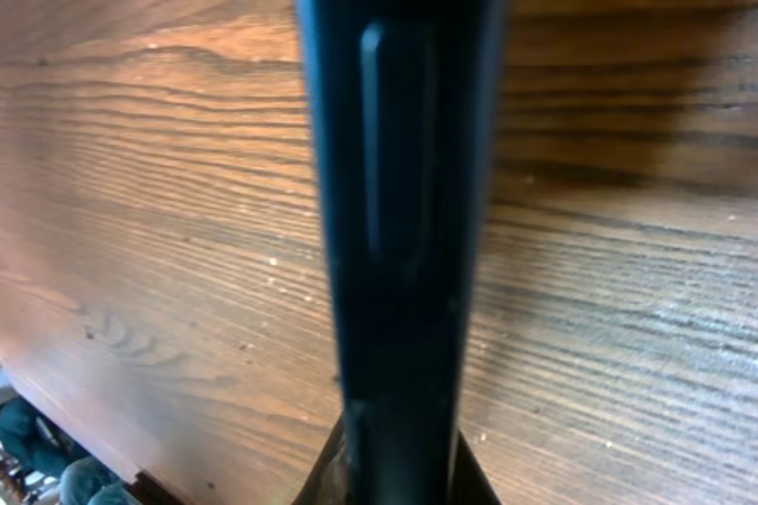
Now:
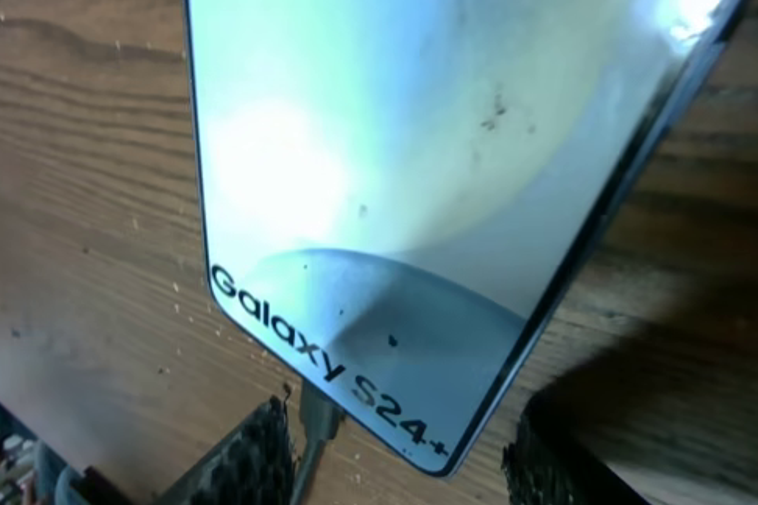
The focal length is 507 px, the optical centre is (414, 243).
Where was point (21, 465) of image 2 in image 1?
[44, 500]
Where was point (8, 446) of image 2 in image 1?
[30, 482]
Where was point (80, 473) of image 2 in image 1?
[130, 478]
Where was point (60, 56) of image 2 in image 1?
[199, 73]
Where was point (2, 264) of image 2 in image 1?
[93, 265]
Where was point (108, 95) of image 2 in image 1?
[238, 100]
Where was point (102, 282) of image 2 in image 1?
[198, 267]
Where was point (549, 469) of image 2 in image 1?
on the gripper
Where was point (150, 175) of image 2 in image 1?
[265, 163]
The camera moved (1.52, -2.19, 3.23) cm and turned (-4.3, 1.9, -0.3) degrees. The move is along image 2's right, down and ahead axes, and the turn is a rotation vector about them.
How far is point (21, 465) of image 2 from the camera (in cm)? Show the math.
Same point in image 1: (44, 500)
Lens distortion: small
Corrected for the turn = (44, 500) rotated by (4.3, -1.9, 0.3) degrees = (30, 458)
Disparity in x = 30 - 21 = 9 px, too small to triangulate
Depth by eye ~ 220.6 cm
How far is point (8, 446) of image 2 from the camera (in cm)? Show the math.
Same point in image 1: (30, 482)
Lens distortion: small
Corrected for the turn = (30, 482) rotated by (4.3, -1.9, 0.3) degrees = (15, 440)
Disparity in x = 15 - 8 = 7 px, too small to triangulate
Depth by eye ~ 251.7 cm
